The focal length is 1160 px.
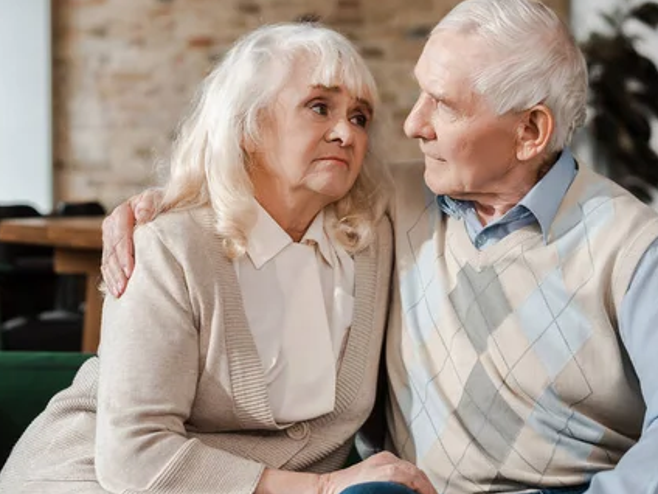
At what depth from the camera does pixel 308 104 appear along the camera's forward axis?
1.84 meters

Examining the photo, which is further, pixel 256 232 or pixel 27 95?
pixel 27 95

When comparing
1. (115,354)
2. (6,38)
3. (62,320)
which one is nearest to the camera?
(115,354)

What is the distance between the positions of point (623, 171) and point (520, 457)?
17.2ft

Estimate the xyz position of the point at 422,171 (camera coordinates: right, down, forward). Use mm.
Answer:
(167, -133, 2057)

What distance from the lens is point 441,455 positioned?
1805 mm

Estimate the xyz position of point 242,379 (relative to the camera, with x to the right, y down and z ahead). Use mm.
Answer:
(-129, 199, 1750)

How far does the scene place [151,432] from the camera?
167 cm

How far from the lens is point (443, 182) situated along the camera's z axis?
185cm

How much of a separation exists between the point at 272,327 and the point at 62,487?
39 cm

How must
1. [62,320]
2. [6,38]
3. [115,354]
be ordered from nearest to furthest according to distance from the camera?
[115,354]
[62,320]
[6,38]

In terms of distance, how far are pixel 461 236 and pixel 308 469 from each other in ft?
1.47

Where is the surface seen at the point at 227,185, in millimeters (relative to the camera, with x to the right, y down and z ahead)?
(-158, -96, 1821)

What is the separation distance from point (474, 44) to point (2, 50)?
272 inches

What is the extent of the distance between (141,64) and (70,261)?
4.24 m

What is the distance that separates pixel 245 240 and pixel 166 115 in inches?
252

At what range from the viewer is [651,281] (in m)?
1.66

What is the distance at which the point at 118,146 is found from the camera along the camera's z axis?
323 inches

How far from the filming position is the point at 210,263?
177 cm

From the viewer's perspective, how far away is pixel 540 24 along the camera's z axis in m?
1.81

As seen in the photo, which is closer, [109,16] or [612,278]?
[612,278]

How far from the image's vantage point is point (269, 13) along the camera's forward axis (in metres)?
7.83

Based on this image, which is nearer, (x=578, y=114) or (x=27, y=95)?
(x=578, y=114)
